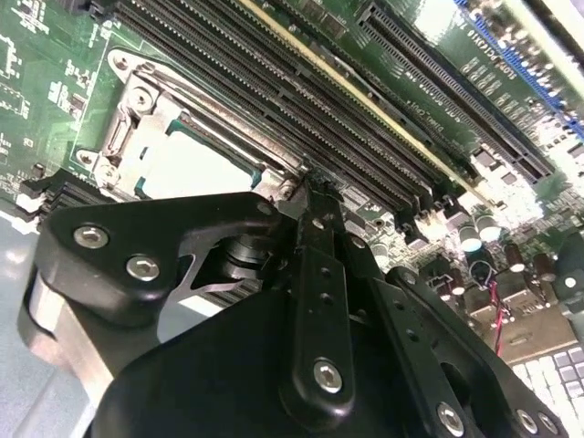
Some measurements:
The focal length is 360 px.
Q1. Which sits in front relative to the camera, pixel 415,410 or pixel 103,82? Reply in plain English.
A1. Pixel 415,410, I think.

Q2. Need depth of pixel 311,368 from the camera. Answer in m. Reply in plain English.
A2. I'd say 0.063 meters.

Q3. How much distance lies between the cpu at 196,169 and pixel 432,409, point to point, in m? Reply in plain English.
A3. About 0.123 meters.

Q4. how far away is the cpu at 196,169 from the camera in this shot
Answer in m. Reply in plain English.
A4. The camera is 0.153 meters from the cpu at 196,169.

